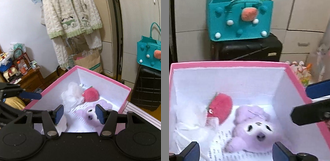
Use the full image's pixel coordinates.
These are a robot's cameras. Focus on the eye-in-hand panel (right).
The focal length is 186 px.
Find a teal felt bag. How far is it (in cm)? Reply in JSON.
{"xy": [240, 16], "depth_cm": 76.2}
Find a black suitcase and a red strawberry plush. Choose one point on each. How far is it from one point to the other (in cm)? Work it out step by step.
Black suitcase: pixel (246, 49), depth ≈ 85.8 cm
Red strawberry plush: pixel (220, 106), depth ≈ 31.5 cm
Offset in the image plane ≈ 27.3 cm
Depth offset = 85.8 - 31.5 = 54.3 cm
Straight-line distance = sqrt(offset in the image plane^2 + depth offset^2) = sqrt(27.3^2 + 54.3^2) = 60.8 cm
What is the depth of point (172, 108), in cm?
26.1
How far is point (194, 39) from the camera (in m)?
0.982
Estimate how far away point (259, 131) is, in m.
0.299
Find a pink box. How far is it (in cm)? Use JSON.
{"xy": [229, 64], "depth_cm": 30.3}
